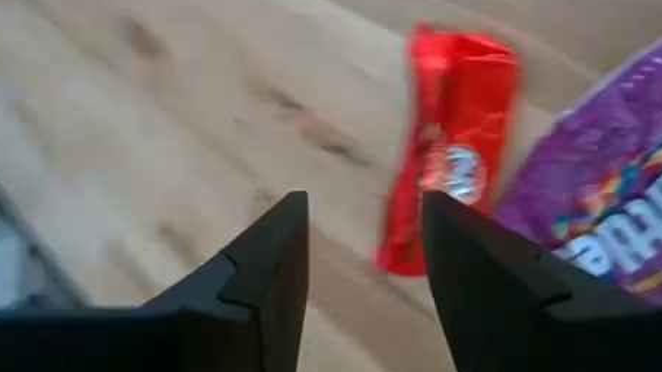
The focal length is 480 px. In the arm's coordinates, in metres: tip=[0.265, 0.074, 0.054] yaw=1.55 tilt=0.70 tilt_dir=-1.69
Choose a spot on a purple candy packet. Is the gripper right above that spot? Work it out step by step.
Purple candy packet: at (646, 193)
Where the gripper would land: (485, 142)
Offset right in the image ≈ 0.046 m
Offset up in the image ≈ -0.005 m
Image right, in the arm's axes = (cos(yaw), sin(yaw)) = (cos(1.55), sin(1.55)) = (0.021, 1.000)
Image up, in the arm's axes = (-sin(yaw), cos(yaw)) = (-1.000, 0.021)
Move = offset right × image right + offset up × image up = 0.046 × (0.021, 1.000) + (-0.005) × (-1.000, 0.021) = (0.006, 0.046) m
Goal = tip + move = (0.265, 0.074) + (0.006, 0.046) = (0.271, 0.120) m
Length of the move = √(0.006² + 0.046²) = 0.046 m
Lined up (within 0.02 m)? 0.046 ≥ 0.02, so no
